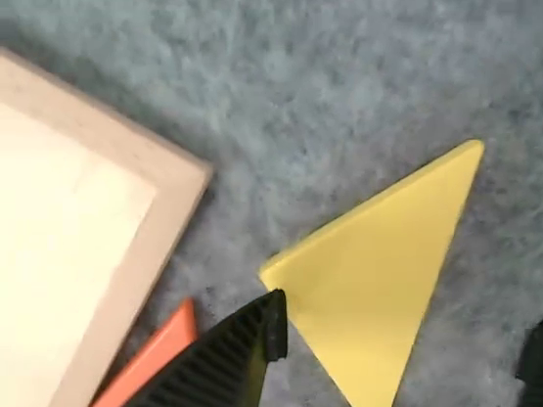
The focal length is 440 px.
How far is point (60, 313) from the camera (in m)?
0.136
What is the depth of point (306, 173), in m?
0.128
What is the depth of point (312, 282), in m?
0.135
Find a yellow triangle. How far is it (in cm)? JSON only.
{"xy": [359, 281], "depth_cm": 13.6}
